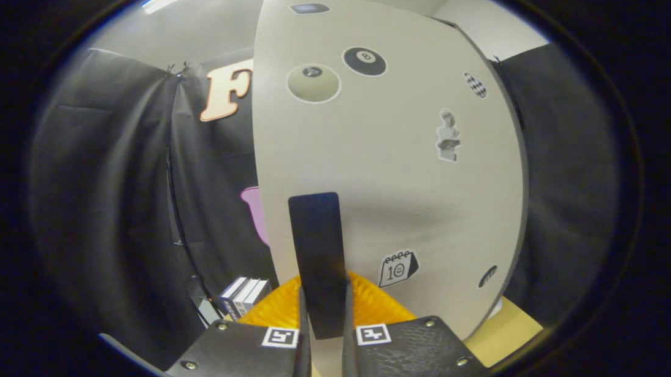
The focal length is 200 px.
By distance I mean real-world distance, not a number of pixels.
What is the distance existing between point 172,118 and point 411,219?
115.4 centimetres

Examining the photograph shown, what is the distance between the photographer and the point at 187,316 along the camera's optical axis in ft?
1.999

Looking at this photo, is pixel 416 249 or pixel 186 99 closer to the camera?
pixel 416 249

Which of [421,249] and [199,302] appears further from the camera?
[199,302]

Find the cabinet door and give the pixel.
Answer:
[384, 170]

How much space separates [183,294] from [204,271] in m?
0.219

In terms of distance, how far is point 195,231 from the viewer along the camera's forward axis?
743 millimetres

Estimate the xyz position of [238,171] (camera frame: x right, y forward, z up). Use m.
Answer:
(-0.405, 0.771, 0.086)

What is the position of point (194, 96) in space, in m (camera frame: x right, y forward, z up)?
(-0.703, 0.728, 0.549)

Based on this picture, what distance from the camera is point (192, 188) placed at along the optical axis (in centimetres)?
74.2

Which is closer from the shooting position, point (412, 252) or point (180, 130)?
point (412, 252)

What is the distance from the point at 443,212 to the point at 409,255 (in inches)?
2.27

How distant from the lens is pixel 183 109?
721 millimetres

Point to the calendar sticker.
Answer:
(398, 268)

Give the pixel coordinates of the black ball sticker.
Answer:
[364, 60]

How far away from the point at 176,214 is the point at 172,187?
145mm

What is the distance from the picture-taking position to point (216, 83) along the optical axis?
2.438 ft

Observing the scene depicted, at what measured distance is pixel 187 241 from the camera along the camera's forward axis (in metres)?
0.733

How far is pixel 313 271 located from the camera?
0.396ft

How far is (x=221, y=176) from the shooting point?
76.2 centimetres
